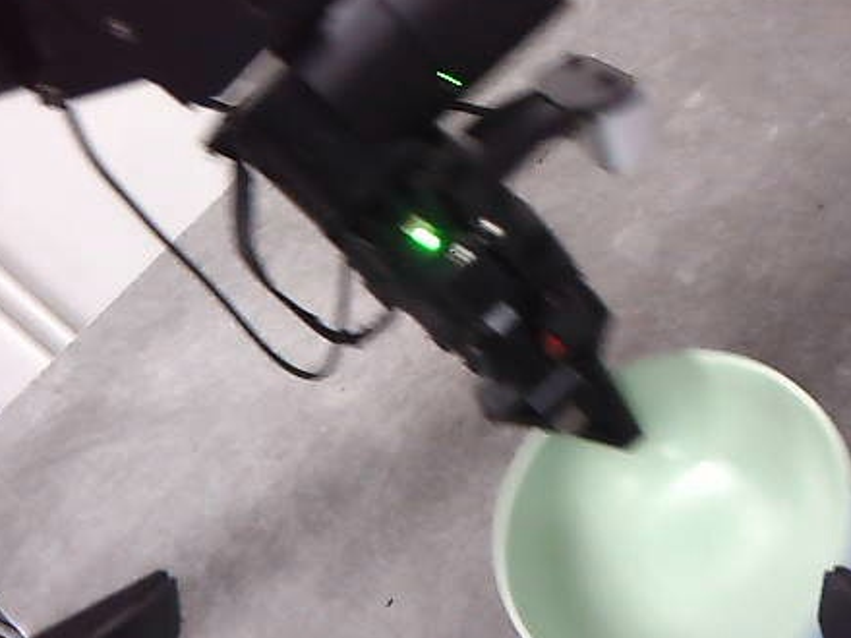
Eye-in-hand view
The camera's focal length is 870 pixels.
Rotate the picture 90 degrees clockwise: which edge, top or bottom, is the green bowl seen at x=662, y=563 now closer to? Return JSON. Answer: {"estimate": "bottom"}
Hit the green bowl seen at x=662, y=563 from its left side, as seen in the image: would it move toward the picture's middle? Return JSON. Answer: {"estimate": "no"}
